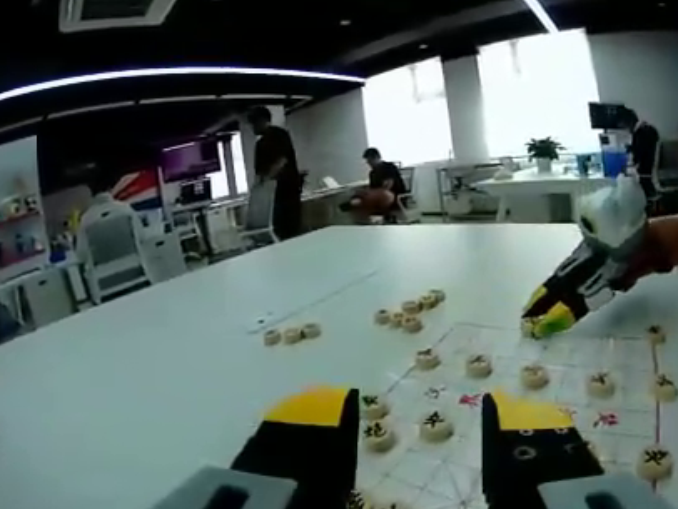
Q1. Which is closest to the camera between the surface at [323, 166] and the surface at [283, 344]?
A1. The surface at [283, 344].

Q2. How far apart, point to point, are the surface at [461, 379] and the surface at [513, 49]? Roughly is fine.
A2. 5.0 m.

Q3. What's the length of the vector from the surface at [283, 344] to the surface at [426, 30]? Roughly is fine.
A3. 4.5 m.

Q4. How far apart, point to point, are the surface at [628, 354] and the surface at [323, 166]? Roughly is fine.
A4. 6.6 m.

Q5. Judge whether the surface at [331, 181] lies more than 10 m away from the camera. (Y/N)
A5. N.

